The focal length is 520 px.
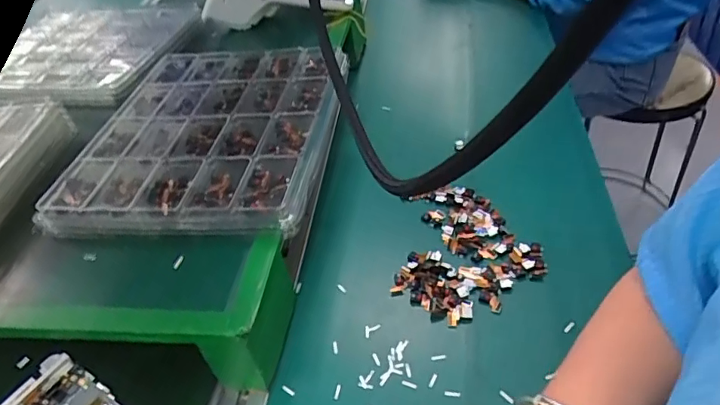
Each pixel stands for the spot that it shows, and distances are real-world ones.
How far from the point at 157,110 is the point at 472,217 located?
1.128 feet

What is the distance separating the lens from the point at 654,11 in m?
0.855

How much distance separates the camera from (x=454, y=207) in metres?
0.531

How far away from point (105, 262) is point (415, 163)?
3.826ft

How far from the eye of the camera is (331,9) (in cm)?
75.6

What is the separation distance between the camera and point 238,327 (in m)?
0.350

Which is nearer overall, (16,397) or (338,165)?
(16,397)

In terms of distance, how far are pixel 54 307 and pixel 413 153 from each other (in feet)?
3.869

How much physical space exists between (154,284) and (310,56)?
32.5 cm

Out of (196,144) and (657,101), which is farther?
(657,101)

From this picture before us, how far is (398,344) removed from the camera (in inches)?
16.69

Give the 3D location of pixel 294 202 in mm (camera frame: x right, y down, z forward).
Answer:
(-53, 0, 423)

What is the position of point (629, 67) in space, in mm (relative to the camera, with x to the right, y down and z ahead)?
(494, -247, 956)

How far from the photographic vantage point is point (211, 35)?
756 millimetres

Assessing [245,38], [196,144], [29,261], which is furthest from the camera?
[245,38]

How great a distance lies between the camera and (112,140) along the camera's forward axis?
51.3cm

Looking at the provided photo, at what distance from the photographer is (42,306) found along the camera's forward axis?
391mm

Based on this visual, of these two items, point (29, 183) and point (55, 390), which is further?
point (29, 183)

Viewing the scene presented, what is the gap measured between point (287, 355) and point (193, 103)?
0.296 meters

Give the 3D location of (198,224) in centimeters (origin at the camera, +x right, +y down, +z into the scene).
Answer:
(-13.0, 1.7, 41.9)

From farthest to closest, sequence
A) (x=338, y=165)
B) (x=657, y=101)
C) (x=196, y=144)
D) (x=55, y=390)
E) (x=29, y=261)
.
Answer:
(x=657, y=101), (x=338, y=165), (x=196, y=144), (x=29, y=261), (x=55, y=390)

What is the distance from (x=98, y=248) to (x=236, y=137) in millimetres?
156

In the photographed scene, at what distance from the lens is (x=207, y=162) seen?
1.517 ft
